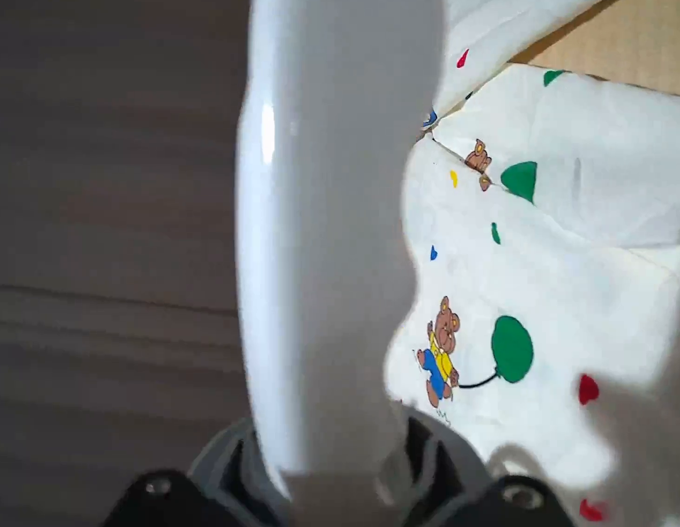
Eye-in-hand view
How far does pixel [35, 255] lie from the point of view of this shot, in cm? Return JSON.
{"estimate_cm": 104.7}
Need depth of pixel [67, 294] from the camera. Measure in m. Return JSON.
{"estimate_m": 1.080}
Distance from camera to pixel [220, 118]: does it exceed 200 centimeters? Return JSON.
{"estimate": false}
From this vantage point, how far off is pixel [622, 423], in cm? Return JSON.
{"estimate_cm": 10.9}
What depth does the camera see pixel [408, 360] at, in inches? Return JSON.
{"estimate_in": 10.1}
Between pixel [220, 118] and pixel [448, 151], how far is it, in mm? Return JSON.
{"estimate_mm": 911}
